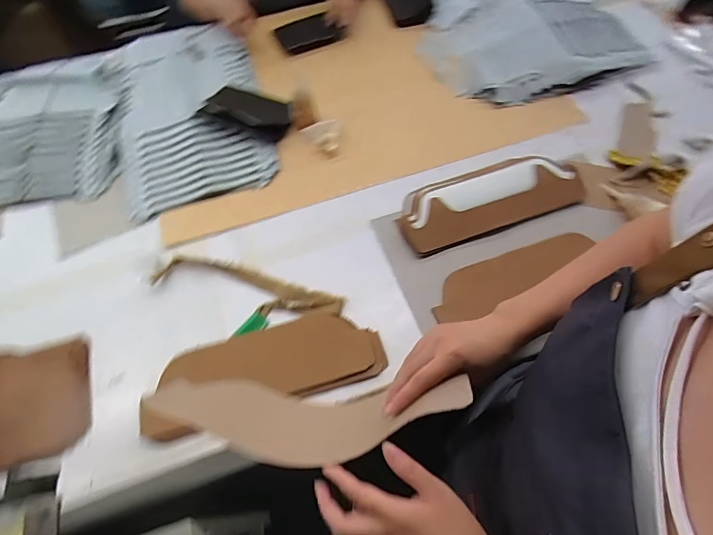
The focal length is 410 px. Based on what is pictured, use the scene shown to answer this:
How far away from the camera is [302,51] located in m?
1.221

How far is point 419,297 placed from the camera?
0.807m

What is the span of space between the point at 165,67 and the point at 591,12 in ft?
4.200

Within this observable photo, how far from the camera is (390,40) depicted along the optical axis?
1195 millimetres

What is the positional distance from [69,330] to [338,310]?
539 millimetres

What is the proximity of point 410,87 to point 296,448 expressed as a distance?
3.146 feet

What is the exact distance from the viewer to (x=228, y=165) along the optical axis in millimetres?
987

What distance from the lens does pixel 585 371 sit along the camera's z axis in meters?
0.288

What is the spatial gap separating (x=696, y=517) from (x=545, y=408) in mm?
116

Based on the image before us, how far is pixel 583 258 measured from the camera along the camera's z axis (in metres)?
0.463

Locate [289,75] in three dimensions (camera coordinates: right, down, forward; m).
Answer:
(-0.200, -0.569, 1.212)

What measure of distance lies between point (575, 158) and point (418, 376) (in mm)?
824

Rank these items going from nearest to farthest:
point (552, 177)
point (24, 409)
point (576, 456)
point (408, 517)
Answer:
point (576, 456), point (408, 517), point (24, 409), point (552, 177)

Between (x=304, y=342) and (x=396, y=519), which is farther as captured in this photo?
(x=304, y=342)

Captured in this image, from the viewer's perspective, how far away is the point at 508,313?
45.9cm

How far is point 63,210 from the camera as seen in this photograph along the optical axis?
3.103 feet

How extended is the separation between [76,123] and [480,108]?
1.034 metres

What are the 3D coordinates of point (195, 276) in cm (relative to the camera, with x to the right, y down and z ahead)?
(-33.0, 1.9, 83.5)

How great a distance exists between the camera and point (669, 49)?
1.209 meters

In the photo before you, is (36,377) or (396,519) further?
(36,377)

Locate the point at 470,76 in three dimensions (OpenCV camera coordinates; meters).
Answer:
(0.312, -0.523, 1.119)

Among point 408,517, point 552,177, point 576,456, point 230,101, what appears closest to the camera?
point 576,456

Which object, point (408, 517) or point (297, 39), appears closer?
point (408, 517)
